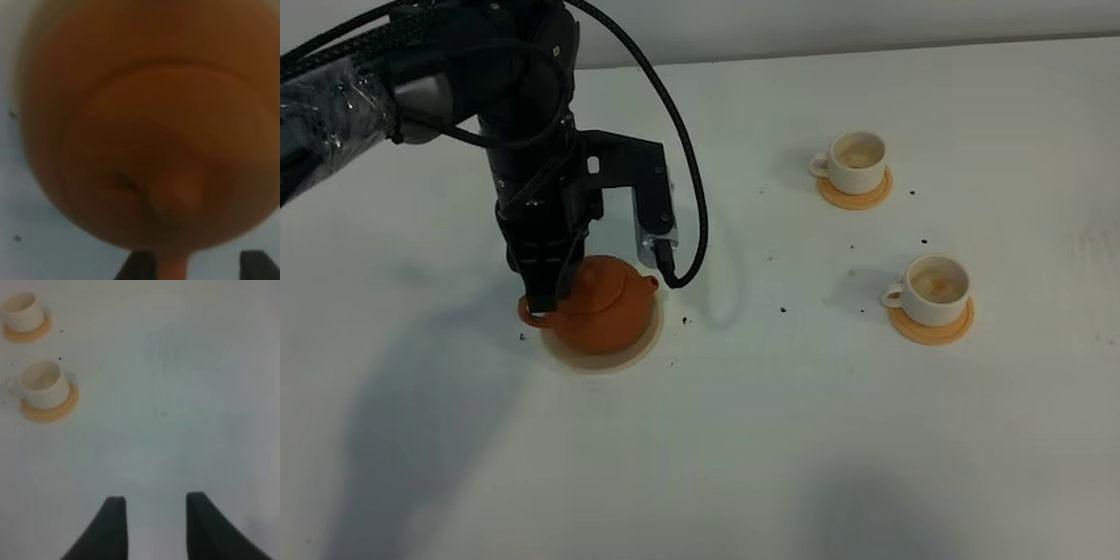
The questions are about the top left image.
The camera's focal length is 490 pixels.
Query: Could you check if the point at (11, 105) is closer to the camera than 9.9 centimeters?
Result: no
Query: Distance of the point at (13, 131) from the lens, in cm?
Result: 21.4 centimeters
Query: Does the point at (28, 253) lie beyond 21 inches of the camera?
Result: no
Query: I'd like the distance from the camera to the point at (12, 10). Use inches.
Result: 7.5 inches
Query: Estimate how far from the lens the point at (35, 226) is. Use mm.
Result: 239 millimeters
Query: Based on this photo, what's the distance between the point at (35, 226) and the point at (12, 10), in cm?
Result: 10.2 centimeters
